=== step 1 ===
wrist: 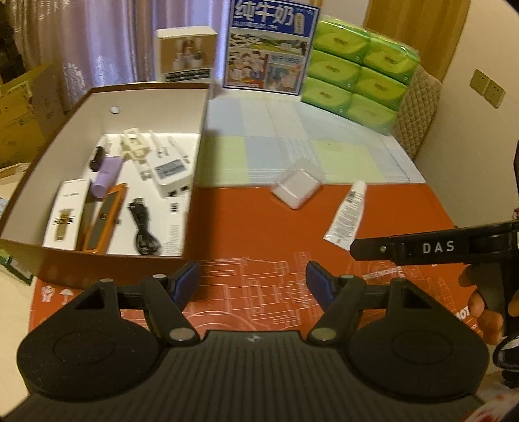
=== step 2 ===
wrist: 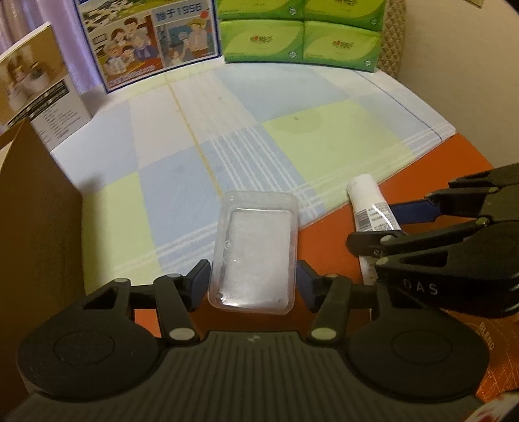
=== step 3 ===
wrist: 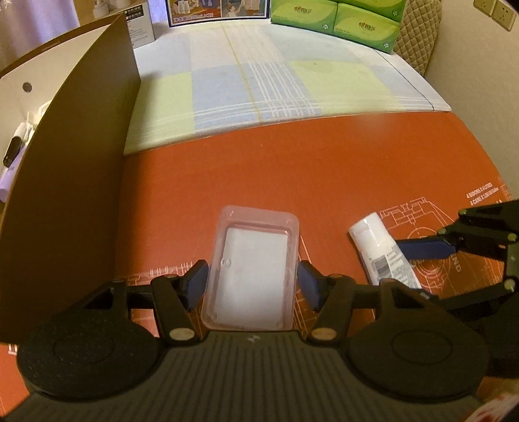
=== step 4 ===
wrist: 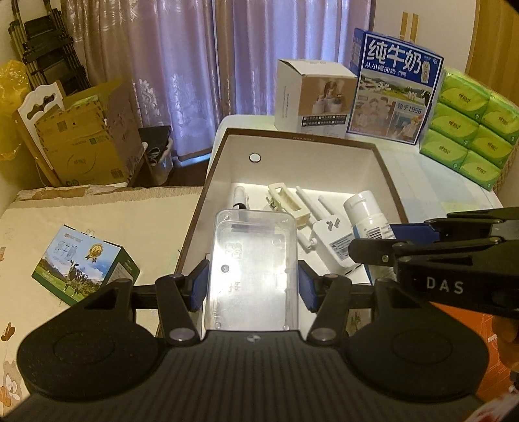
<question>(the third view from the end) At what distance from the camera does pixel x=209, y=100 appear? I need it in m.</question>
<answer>Roughly 0.303 m.</answer>
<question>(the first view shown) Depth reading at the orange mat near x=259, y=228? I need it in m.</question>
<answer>Roughly 0.357 m.</answer>
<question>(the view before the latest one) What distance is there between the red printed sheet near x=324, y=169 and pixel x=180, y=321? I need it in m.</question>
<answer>Roughly 0.196 m.</answer>
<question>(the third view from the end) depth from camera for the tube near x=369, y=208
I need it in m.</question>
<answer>Roughly 0.177 m.</answer>
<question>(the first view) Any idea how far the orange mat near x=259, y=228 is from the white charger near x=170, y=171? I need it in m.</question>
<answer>Roughly 0.163 m.</answer>
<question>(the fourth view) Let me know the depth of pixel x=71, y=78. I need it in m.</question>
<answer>Roughly 1.079 m.</answer>
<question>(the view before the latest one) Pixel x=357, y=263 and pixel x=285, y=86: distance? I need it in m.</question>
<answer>Roughly 0.233 m.</answer>
